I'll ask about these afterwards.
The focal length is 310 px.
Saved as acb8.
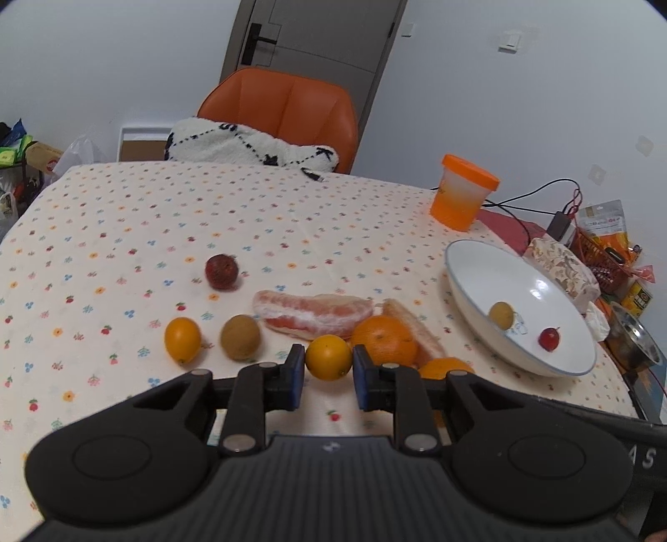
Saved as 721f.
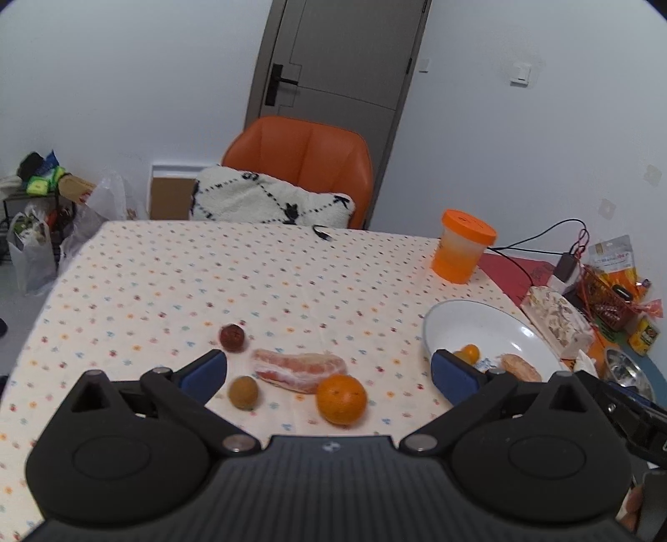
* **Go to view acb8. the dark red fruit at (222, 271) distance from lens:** 0.211 m
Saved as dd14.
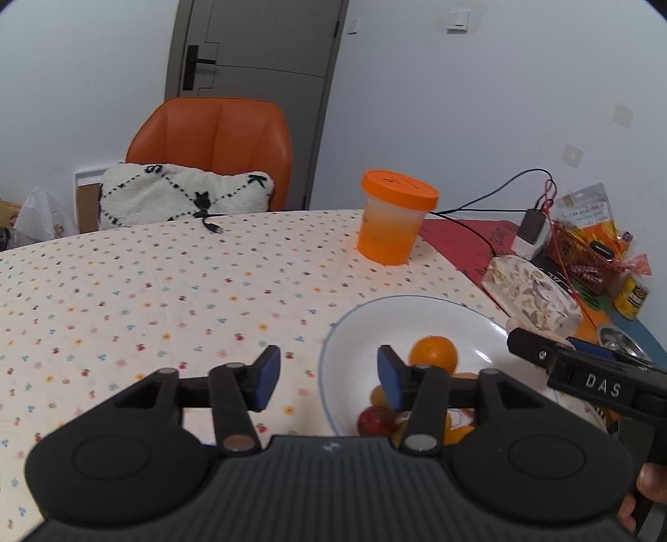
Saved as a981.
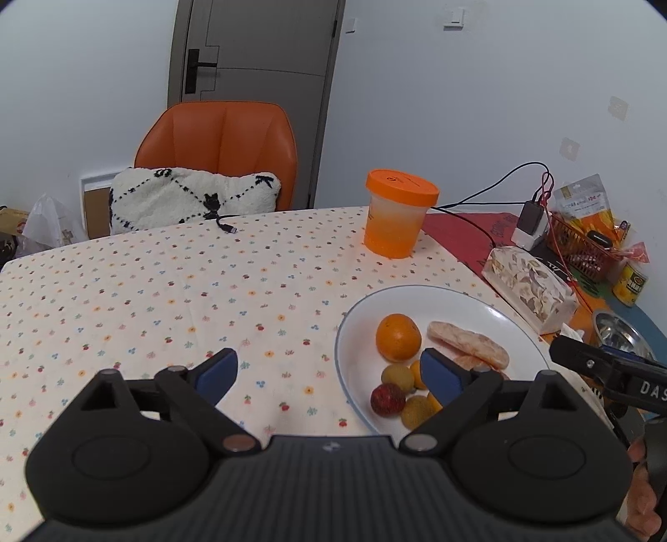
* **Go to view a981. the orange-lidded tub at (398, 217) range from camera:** 0.395 m
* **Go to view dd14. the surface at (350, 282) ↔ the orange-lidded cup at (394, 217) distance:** 0.097 m
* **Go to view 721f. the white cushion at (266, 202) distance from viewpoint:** 0.829 m
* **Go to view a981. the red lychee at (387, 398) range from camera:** 0.204 m
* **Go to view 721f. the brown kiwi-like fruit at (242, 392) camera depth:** 0.225 m
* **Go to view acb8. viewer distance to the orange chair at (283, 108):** 0.824 m
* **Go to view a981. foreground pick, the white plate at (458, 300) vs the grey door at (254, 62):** the white plate
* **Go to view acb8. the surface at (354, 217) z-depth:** 0.392 m
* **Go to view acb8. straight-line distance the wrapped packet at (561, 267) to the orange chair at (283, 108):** 0.826 m
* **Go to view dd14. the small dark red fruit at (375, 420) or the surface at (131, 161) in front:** the small dark red fruit at (375, 420)
